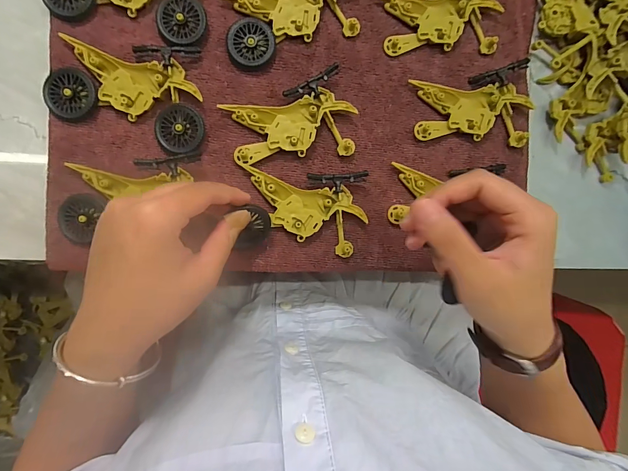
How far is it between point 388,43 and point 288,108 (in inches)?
3.99

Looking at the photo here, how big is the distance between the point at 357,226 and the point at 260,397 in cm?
14.9

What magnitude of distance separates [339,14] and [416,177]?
14.6 centimetres

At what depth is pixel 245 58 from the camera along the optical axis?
0.271 m

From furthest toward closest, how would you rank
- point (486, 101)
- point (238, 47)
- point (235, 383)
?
1. point (486, 101)
2. point (238, 47)
3. point (235, 383)

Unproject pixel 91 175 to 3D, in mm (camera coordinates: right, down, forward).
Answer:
(-166, -45, 256)

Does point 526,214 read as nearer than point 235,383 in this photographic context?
Yes

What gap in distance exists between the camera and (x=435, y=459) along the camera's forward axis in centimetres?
17.6

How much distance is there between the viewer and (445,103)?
11.35 inches

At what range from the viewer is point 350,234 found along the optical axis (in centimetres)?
28.8

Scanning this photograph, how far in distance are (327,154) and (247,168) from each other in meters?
0.067

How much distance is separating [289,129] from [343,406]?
202 millimetres

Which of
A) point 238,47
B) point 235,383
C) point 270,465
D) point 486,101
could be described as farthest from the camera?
point 486,101

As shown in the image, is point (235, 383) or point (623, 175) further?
point (623, 175)

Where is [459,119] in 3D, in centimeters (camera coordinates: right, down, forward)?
(12.1, -9.7, 28.7)

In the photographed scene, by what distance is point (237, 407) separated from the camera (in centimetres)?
20.6

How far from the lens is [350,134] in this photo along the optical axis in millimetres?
287

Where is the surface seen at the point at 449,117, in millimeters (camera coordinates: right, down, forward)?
(114, -99, 290)

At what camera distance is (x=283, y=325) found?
305 mm

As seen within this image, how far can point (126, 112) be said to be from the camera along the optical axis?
261 mm

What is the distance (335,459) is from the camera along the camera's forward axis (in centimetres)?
18.0

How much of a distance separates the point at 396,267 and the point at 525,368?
0.116m
